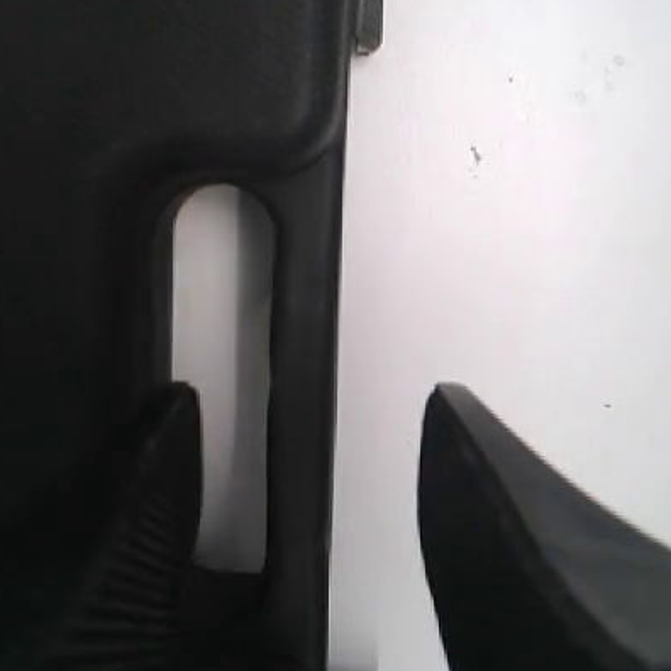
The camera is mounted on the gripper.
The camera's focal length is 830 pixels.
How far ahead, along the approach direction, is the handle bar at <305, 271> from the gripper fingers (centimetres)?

6.1

